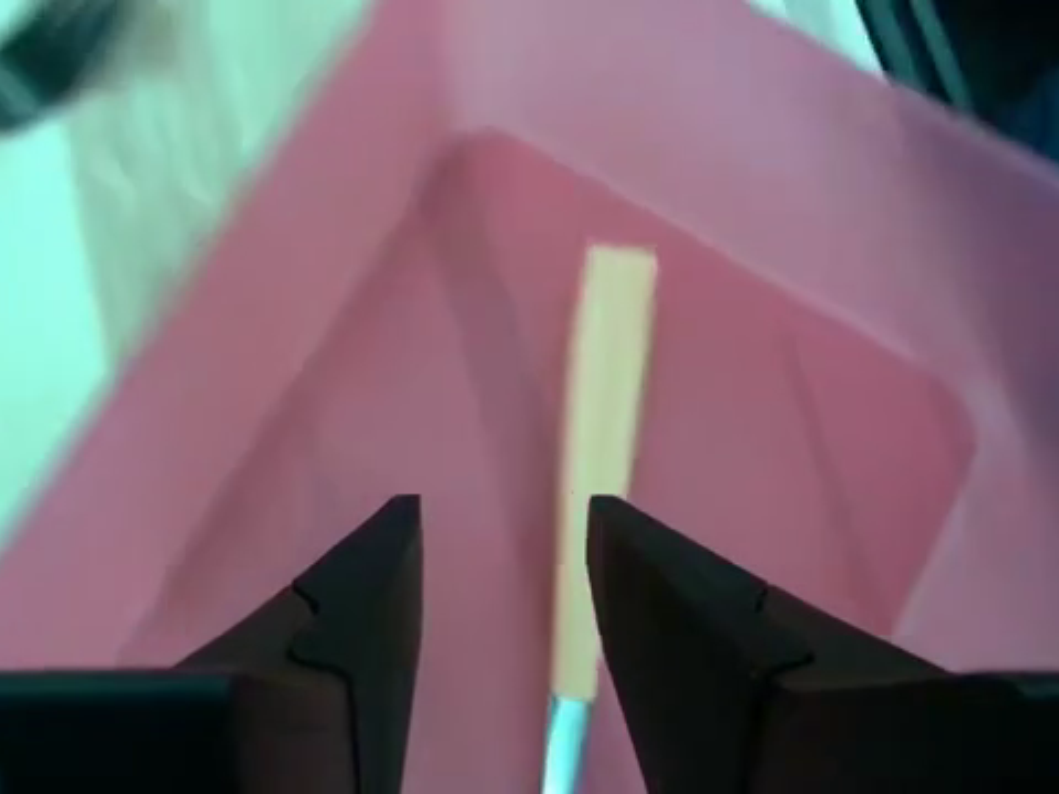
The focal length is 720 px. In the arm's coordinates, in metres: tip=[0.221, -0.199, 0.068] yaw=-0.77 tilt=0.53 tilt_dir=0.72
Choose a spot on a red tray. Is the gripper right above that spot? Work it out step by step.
Red tray: at (387, 331)
Going straight down, the gripper lands at: (464, 531)
Offset right in the picture ≈ -0.020 m
Offset up in the picture ≈ 0.053 m
Picture right, in the arm's axes = (cos(yaw), sin(yaw)) = (cos(-0.77), sin(-0.77)) = (0.718, -0.696)
Picture up, in the arm's axes = (-sin(yaw), cos(yaw)) = (0.696, 0.718)
Move = offset right × picture right + offset up × picture up = -0.020 × (0.718, -0.696) + 0.053 × (0.696, 0.718) = (0.023, 0.052) m
Target = tip + move = (0.221, -0.199) + (0.023, 0.052) = (0.244, -0.147) m
Length of the move = √(0.023² + 0.052²) = 0.057 m
Lined up (within 0.02 m)? 0.057 ≥ 0.02, so no
